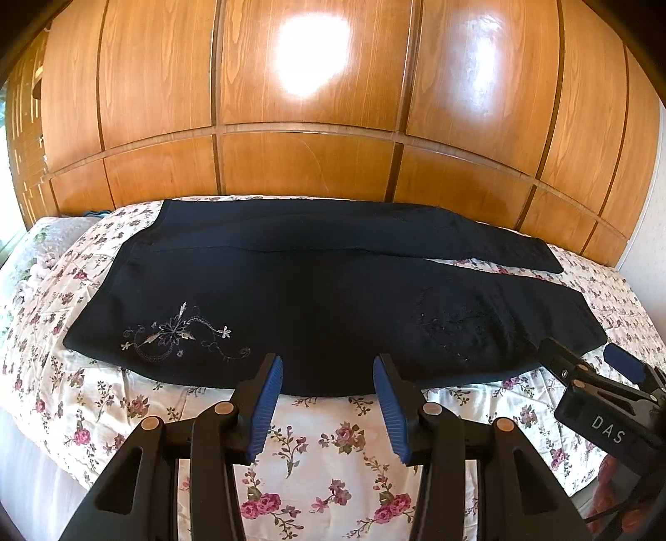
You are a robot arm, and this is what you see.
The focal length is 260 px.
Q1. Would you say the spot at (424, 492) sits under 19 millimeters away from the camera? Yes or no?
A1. no

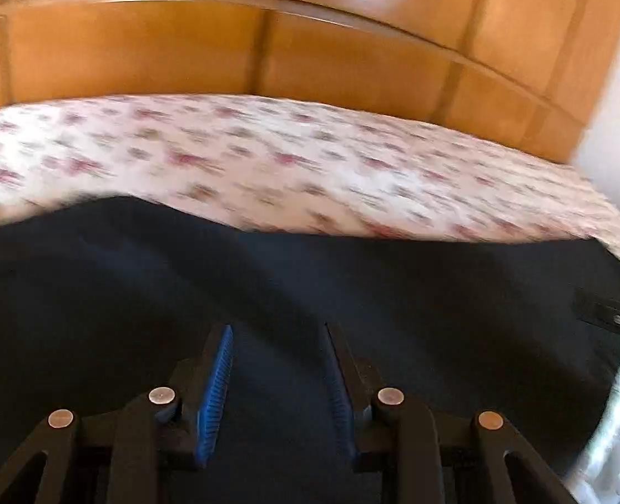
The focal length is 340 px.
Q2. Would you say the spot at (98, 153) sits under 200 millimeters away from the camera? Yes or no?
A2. no

